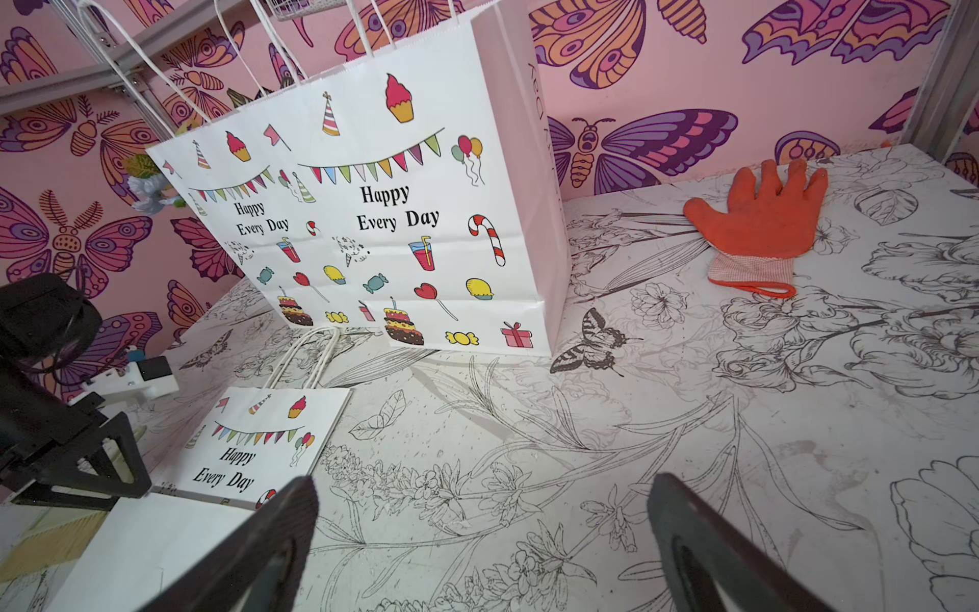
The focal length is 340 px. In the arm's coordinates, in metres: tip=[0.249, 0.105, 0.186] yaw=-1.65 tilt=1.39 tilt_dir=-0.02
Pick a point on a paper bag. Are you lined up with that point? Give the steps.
Paper bag: pixel (254, 440)
Going straight down, the gripper lands: below the image
Error right in the image ≈ -0.329 m
Error up in the image ≈ 0.175 m
Image right, in the arm's axes = (cos(yaw), sin(yaw)) = (cos(-1.65), sin(-1.65)) = (-0.079, -0.997)
Image up, in the arm's axes = (-sin(yaw), cos(yaw)) = (0.997, -0.079)
Move = error right × image right + error up × image up = -0.329 × (-0.079, -0.997) + 0.175 × (0.997, -0.079) = (0.200, 0.314) m
New position = tip + move = (0.249, 0.105) + (0.200, 0.314) = (0.449, 0.419) m
Length of the move = √(0.200² + 0.314²) = 0.372 m
Lined up (within 0.02 m)? 0.372 ≥ 0.02, so no
